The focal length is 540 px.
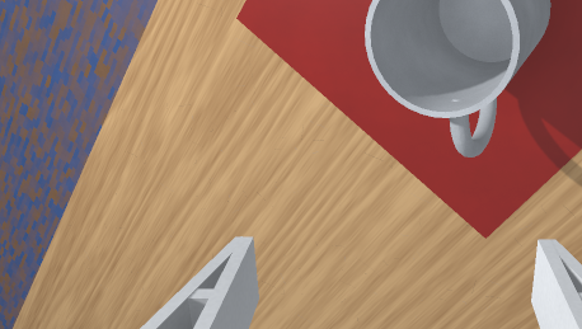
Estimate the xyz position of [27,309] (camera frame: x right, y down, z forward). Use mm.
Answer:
(-318, 176, 768)

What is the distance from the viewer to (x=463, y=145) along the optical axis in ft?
0.88

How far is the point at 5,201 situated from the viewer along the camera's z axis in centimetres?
213.7

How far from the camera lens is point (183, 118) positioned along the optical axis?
0.51 m

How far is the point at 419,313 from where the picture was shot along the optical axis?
448mm

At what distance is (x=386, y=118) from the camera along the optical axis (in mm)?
395

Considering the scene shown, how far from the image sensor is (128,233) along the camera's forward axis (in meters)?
0.61

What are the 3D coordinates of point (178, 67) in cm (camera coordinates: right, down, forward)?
(-9.3, -8.4, 48.5)

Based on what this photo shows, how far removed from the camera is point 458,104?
255 millimetres

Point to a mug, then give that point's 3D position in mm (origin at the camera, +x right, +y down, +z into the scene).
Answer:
[456,36], at (109, -84, 340)

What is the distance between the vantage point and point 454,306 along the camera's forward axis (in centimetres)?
42.7
